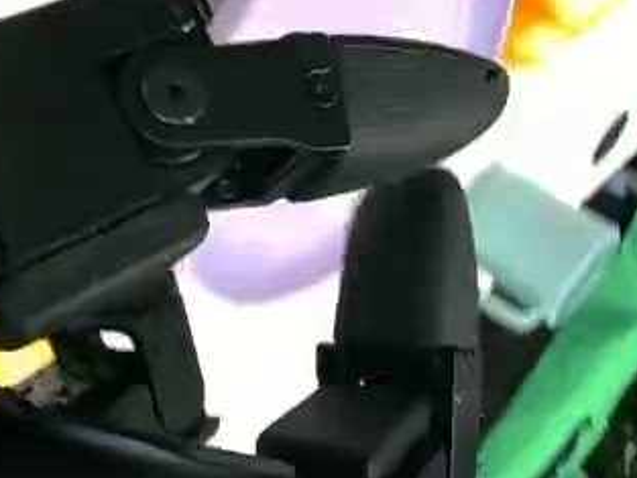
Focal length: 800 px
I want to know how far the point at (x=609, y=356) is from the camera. 41.4 inches.
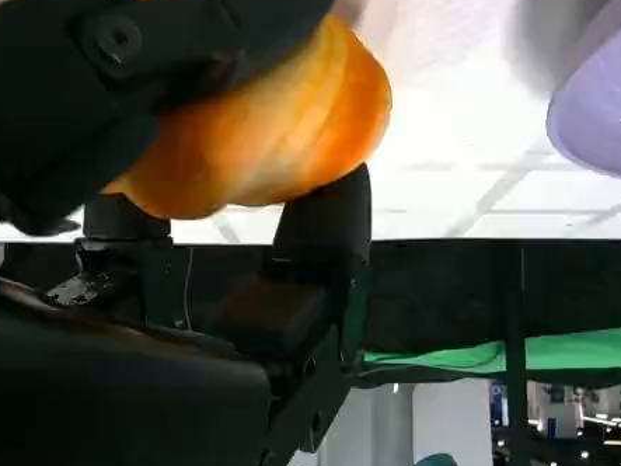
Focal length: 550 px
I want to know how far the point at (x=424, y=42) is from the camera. 6.6 inches.
